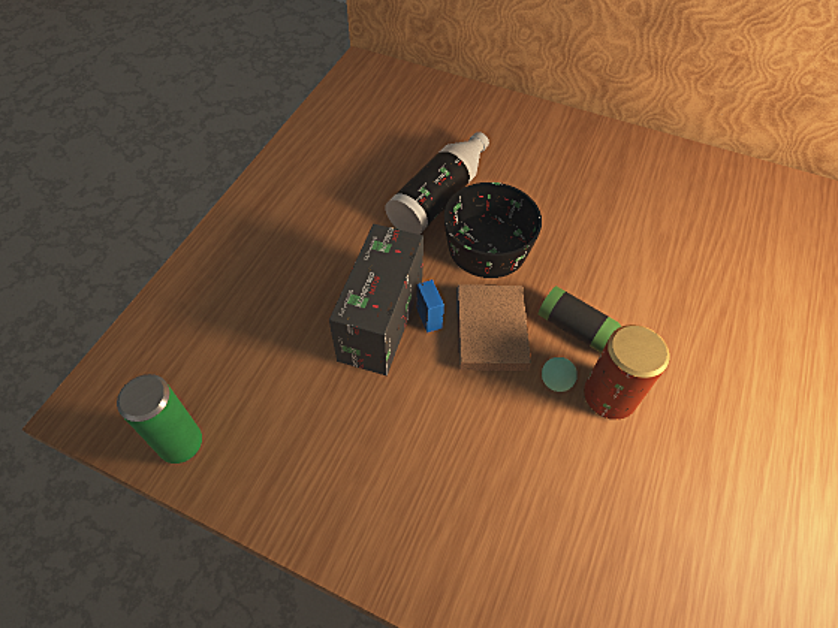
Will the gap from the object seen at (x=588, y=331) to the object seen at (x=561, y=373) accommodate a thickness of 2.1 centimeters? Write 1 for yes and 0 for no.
1
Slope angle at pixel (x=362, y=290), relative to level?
0 deg.
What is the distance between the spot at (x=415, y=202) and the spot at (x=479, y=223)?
11.3 centimeters.
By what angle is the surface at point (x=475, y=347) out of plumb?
90 deg.
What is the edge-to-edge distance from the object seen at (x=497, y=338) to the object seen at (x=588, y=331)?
1.7 centimeters.
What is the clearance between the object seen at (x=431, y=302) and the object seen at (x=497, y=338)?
2.2 centimeters.
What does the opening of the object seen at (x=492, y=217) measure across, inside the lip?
12.8 centimeters.
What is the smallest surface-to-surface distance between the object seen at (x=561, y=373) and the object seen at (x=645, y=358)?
1.3 centimeters.
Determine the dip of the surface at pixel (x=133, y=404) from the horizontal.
0 deg.
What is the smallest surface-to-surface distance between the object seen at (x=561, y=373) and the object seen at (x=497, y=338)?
1.5 centimeters.
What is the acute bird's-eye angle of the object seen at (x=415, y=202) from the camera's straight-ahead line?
35 deg.
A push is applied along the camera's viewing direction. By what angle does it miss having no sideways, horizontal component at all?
32 deg.
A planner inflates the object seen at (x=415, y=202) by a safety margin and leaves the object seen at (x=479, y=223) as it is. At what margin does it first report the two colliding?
1.8 centimeters.
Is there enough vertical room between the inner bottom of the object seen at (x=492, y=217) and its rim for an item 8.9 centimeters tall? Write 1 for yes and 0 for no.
0
